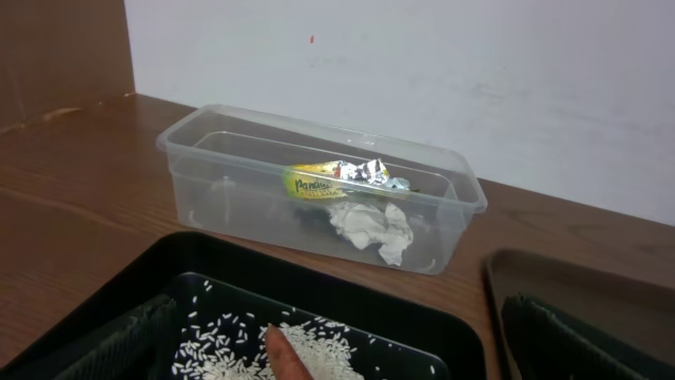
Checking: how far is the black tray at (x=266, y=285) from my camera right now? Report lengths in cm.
29.7 centimetres
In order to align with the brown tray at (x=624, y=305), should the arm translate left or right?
right
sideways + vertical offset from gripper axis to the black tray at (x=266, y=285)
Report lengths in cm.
left by 6.4 centimetres; down by 13.2 centimetres
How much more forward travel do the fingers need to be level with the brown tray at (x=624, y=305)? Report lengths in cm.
21.1 centimetres
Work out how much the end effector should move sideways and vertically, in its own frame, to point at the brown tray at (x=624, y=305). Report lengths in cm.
right by 31.4 centimetres; down by 20.6 centimetres
